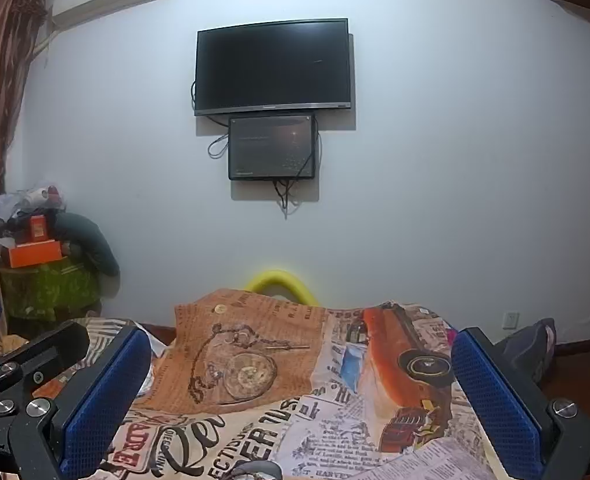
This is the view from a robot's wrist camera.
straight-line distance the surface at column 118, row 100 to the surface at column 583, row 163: 2.5m.
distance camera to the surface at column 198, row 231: 1.7m.
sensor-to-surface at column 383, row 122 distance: 1.5m.
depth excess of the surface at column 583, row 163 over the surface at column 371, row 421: 0.9m.
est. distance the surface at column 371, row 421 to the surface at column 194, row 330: 0.5m.
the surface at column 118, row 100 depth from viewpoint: 1.7m.
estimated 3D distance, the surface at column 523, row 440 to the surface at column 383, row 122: 1.6m.
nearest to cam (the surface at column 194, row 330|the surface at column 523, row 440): The surface at column 523, row 440.
